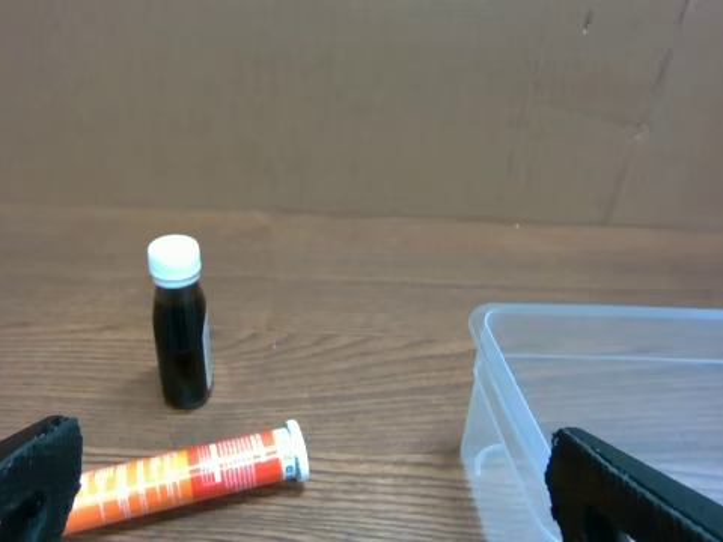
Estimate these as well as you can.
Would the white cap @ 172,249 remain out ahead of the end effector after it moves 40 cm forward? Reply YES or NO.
NO
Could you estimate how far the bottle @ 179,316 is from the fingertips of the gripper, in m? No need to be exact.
Roughly 0.21 m.
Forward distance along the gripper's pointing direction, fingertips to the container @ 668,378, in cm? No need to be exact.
Around 17 cm to go.
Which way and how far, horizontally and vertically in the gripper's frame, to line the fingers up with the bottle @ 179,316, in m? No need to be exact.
The in-plane displacement from the gripper axis to the bottle @ 179,316 amounts to 0.08 m to the left and 0.08 m down.
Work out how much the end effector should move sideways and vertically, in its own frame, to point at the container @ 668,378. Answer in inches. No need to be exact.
In the gripper's own frame, pointing the fingers straight at the container @ 668,378 calls for a shift of 8 in to the right and 5 in down.
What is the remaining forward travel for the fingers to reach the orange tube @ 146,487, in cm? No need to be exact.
10 cm along the approach axis.
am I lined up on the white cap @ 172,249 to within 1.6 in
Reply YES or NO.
NO
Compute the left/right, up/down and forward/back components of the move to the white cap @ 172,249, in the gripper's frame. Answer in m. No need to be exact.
The fingertips will meet the white cap @ 172,249 after a gripper-frame move of 0.08 m to the left, 0.04 m down and 0.19 m forward.
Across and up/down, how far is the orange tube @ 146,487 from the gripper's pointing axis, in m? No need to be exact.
It's 0.08 m to the left and 0.13 m down.
